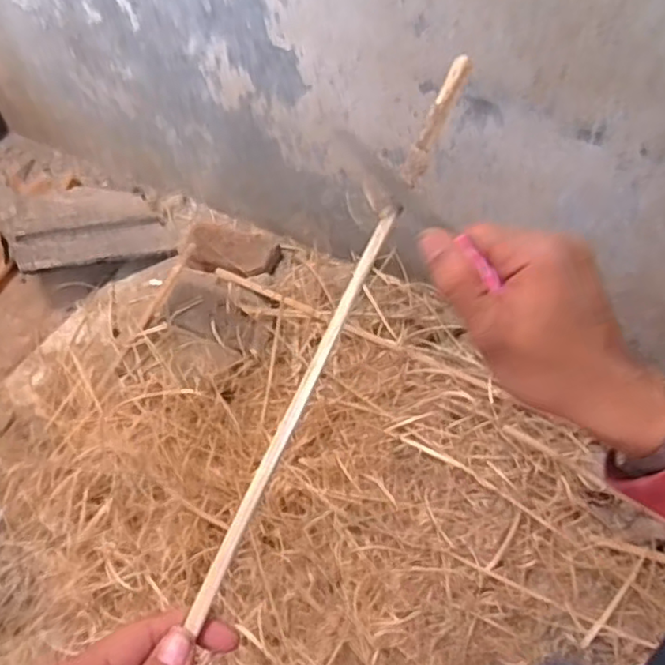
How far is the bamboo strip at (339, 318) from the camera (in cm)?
32.3
